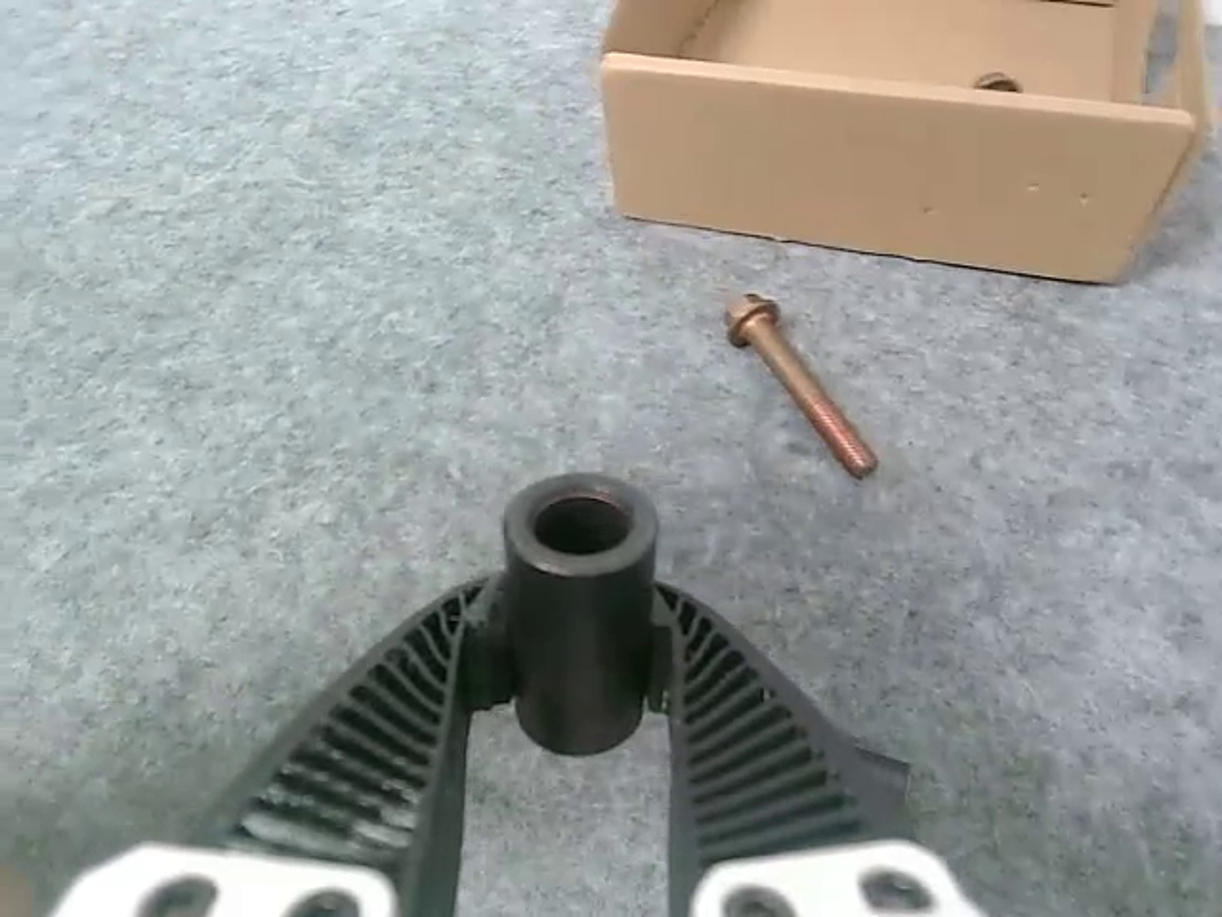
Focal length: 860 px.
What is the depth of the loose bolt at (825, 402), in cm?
29.2
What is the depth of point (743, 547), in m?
0.262
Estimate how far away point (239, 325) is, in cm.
33.0
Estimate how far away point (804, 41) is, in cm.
40.1
